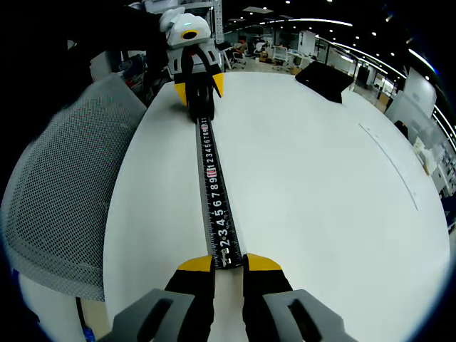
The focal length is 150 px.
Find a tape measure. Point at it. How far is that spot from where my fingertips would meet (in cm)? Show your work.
Where the fingertips would meet: at (233, 249), depth ≈ 12.5 cm
Tape measure: at (221, 231), depth ≈ 13.3 cm
Forward = object depth - fingertip depth = 13.3 - 12.5 = 0.8 cm
Right of the fingertips ≈ -1.1 cm
Down from the fingertips ≈ -1.5 cm
Straight-line distance = √(forward² + right² + down²) = √(0.8² + (-1.1)² + (-1.5)²) = 2.0 cm
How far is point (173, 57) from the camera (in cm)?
21.1
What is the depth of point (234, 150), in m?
0.211
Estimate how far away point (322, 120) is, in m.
0.279
